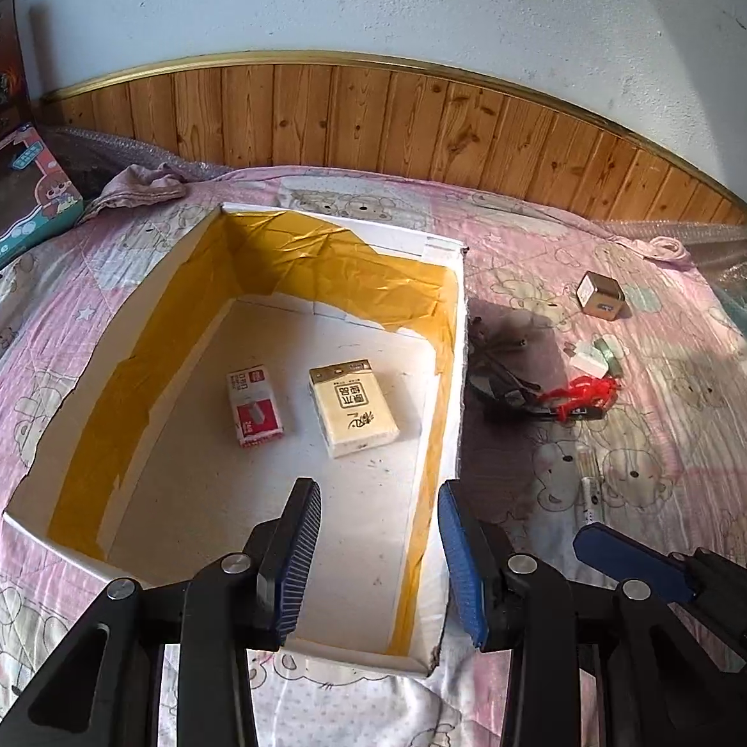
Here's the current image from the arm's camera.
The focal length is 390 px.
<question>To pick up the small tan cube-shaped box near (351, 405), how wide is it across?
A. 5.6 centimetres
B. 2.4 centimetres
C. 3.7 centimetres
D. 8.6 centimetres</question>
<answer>A.</answer>
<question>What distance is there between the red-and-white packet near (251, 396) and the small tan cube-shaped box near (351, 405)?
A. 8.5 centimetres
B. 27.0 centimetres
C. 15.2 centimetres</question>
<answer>A.</answer>
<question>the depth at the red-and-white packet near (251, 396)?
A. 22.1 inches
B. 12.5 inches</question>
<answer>B.</answer>
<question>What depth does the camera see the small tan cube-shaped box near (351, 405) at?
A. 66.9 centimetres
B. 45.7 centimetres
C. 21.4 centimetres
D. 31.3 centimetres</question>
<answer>D.</answer>
